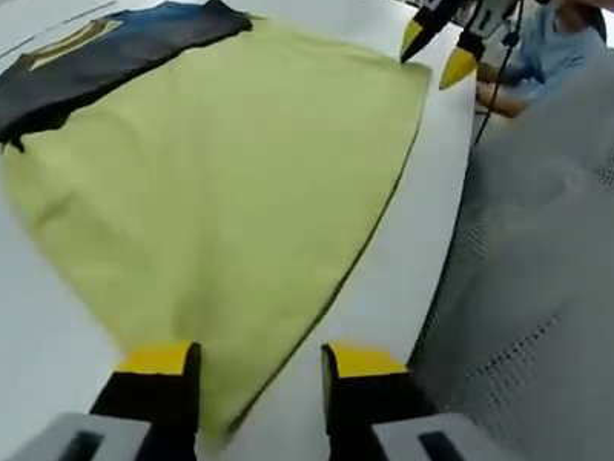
The distance between the lens and the yellow garment at column 212, row 157 is 18cm.
The distance between the lens and the thin pale strip at column 34, row 40 is 28cm.
The distance between the lens and the spot at column 277, row 363 is 13cm.
The distance between the lens and the spot at column 33, row 281 is 12cm.
The distance between the lens and the spot at column 238, row 152 is 19cm.
The distance between the lens and the spot at column 72, row 99 is 19cm.
Between the spot at column 5, row 109 and the spot at column 177, row 8, the nearer to the camera turns out to be the spot at column 5, row 109.
Between the thin pale strip at column 34, row 40 and the yellow garment at column 212, row 157, the distance is 40cm.
